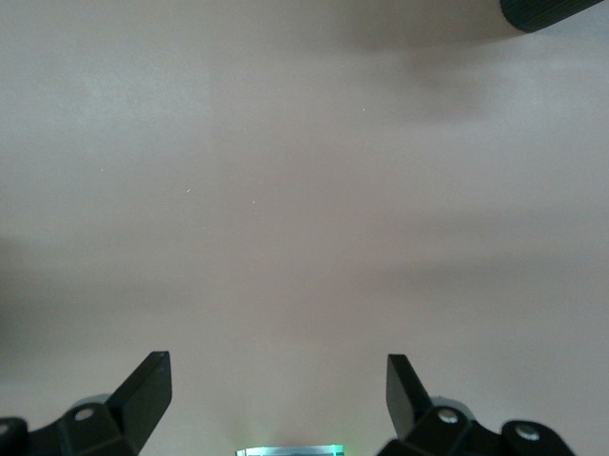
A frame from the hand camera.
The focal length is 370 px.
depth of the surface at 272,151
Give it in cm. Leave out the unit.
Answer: 53.9
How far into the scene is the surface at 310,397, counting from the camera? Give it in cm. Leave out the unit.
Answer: 63.7
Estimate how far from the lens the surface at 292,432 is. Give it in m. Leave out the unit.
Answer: 0.654
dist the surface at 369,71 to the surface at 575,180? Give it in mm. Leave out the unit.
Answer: 349
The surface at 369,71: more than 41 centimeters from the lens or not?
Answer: yes
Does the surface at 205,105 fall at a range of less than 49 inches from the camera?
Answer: yes
